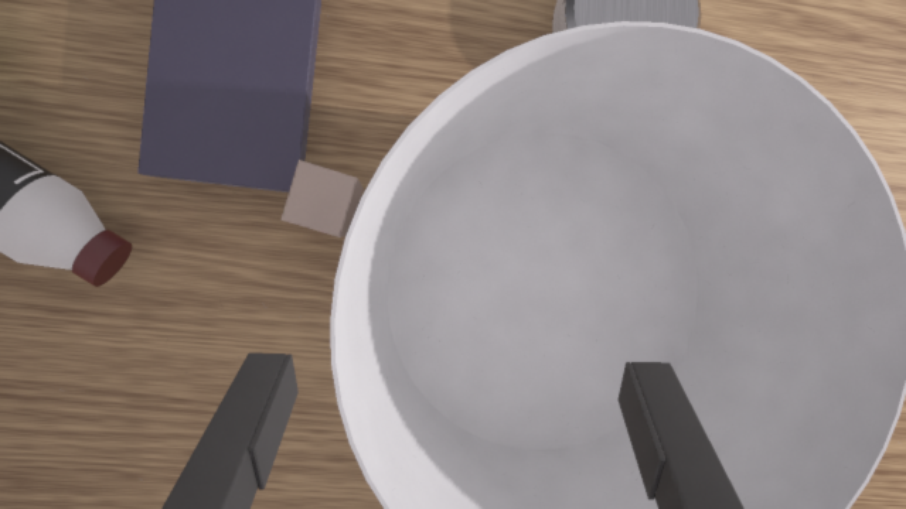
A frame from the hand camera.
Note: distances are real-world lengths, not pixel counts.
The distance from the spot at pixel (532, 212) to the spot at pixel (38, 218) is 276 mm.
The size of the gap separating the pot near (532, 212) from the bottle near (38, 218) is 137 mm.
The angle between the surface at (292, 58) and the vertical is 90°.
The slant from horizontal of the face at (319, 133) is 0°.
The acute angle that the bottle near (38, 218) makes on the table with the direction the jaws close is 33°.
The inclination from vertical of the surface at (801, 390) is 7°.
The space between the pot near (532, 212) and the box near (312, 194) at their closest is 13 mm.
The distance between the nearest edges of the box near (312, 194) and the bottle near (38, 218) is 93 mm.
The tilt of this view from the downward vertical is 7°.
